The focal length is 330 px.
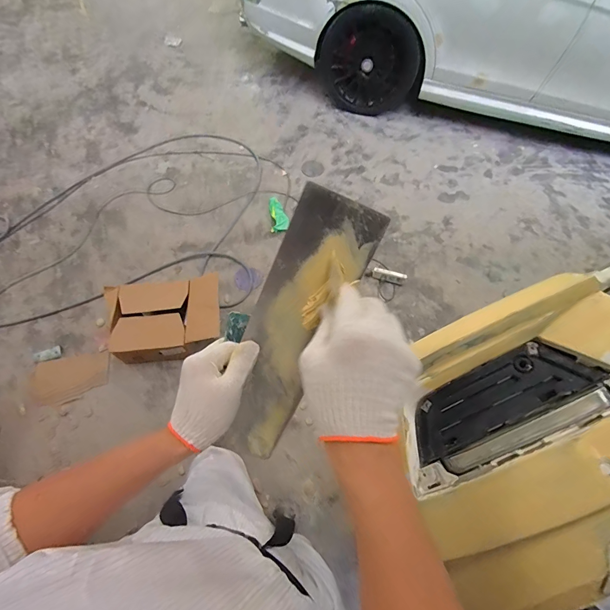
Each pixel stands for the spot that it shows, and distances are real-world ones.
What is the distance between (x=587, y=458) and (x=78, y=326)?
73.41 inches

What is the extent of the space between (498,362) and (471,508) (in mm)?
230

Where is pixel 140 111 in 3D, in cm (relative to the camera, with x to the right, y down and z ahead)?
(-110.1, -129.3, 224.9)

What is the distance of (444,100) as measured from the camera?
7.387ft

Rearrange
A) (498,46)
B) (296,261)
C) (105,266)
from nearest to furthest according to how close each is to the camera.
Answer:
(296,261), (105,266), (498,46)

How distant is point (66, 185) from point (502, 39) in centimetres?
263.2

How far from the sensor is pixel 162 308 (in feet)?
4.805

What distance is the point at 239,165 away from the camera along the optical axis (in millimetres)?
2132

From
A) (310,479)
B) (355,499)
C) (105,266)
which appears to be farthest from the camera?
(105,266)

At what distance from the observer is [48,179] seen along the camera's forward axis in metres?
1.934

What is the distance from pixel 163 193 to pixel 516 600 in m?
2.180

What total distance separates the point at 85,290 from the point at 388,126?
2164 millimetres

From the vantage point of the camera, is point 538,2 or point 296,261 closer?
point 296,261

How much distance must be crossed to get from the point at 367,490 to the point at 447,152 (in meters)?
2.495

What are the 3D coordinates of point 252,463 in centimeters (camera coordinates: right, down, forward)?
(-20.0, 60.6, 124.8)

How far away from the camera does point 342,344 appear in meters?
0.255

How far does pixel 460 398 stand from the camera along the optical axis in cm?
56.5

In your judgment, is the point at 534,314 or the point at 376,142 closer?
the point at 534,314

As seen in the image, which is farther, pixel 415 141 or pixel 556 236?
pixel 415 141

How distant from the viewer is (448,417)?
56.6 centimetres

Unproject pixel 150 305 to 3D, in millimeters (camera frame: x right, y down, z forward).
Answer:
(-683, 3, 1464)

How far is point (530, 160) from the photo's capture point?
2.254 metres

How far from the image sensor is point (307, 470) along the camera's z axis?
1337 millimetres
